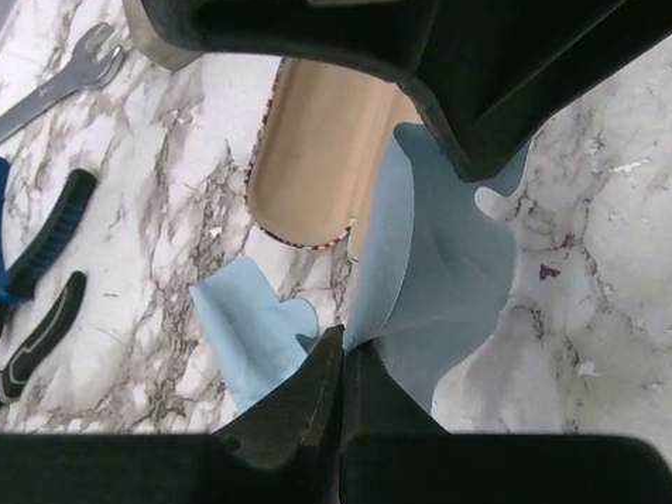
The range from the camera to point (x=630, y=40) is 11.3 cm.
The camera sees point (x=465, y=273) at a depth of 15.8 cm.
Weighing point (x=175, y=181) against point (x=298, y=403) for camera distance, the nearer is point (x=298, y=403).
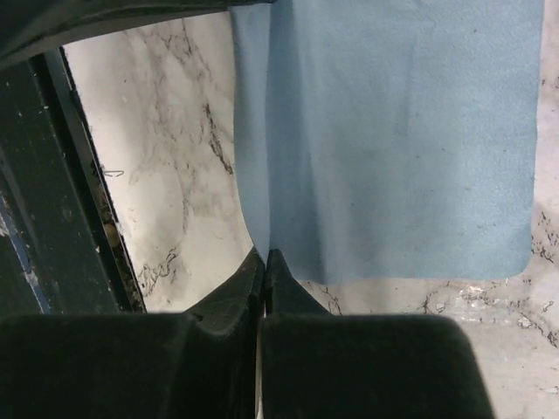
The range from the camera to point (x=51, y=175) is 18.4 cm.
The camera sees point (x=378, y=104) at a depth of 12.0 cm.
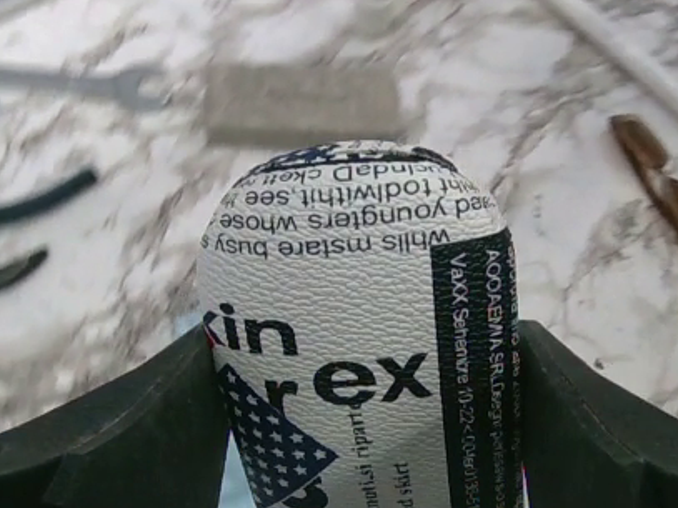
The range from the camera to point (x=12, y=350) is 47.7 cm.
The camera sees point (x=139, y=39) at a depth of 60.4 cm.
